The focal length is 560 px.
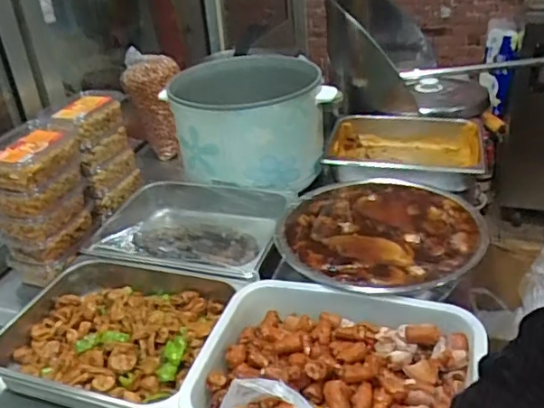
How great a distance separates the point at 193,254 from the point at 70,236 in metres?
0.23

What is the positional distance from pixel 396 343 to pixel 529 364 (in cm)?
40.3

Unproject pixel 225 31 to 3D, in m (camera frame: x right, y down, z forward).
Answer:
(-0.157, -0.583, 1.879)

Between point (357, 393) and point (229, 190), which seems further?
point (229, 190)

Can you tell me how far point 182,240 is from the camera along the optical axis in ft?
3.23

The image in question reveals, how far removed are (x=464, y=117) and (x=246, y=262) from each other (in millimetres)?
744

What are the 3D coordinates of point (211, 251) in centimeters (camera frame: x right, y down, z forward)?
(-10.6, 8.3, 97.1)

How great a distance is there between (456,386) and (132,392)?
0.41m

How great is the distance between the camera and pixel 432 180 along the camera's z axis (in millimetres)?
1115

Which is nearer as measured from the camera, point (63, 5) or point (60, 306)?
point (60, 306)

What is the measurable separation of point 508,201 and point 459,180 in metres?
1.31

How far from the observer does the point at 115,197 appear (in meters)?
1.09

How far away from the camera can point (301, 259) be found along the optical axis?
839 millimetres

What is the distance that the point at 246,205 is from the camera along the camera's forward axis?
1.08 metres

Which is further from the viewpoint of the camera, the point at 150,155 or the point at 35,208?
the point at 150,155

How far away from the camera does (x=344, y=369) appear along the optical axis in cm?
66.6

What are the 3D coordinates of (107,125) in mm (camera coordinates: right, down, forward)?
(-319, -153, 1073)

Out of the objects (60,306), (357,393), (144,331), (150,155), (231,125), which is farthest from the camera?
(150,155)

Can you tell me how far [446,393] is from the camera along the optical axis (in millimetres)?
647

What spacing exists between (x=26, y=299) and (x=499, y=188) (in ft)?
6.09

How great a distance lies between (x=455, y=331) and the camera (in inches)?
28.63

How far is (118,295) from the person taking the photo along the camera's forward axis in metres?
0.86

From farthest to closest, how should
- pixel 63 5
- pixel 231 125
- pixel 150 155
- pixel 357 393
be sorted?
1. pixel 63 5
2. pixel 150 155
3. pixel 231 125
4. pixel 357 393
